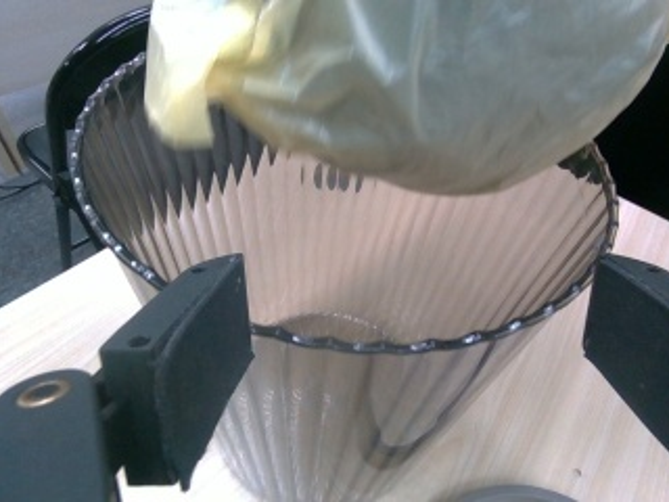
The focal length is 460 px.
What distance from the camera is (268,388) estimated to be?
0.130 metres

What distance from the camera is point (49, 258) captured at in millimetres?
1244

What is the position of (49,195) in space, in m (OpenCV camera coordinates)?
(-0.831, -0.162, 1.395)

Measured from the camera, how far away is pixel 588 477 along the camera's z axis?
336mm

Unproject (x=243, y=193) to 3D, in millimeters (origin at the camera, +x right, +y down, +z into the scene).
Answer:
(-48, -31, 246)

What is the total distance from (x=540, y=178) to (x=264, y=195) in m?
0.143

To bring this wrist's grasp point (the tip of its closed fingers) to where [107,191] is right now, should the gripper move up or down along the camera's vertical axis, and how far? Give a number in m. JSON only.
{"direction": "up", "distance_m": 0.029}

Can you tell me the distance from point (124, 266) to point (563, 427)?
37.6 cm

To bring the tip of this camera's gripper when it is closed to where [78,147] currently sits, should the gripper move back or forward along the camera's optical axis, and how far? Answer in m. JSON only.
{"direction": "forward", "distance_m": 0.043}

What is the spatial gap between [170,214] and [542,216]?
167 mm

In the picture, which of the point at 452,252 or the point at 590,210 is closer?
the point at 590,210

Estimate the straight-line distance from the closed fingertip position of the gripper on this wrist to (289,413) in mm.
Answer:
62

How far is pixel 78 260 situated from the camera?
1208 millimetres

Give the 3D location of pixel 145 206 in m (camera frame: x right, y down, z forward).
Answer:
(-0.079, -0.019, 0.198)

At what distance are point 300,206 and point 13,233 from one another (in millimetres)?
1329

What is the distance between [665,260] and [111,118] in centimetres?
58.3

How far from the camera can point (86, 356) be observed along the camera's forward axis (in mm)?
375

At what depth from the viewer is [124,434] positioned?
0.224ft

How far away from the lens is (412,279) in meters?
0.273

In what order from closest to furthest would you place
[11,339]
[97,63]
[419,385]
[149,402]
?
[149,402] → [419,385] → [11,339] → [97,63]

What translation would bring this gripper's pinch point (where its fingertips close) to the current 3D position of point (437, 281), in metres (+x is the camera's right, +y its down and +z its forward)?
(0.041, 0.010, 0.146)

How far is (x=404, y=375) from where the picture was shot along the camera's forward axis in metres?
0.121

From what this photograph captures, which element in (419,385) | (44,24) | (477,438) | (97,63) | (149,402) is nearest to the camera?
(149,402)

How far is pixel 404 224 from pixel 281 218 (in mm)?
71

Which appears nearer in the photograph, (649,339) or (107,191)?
(649,339)

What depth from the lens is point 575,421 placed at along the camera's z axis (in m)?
0.366

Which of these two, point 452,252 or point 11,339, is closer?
point 452,252
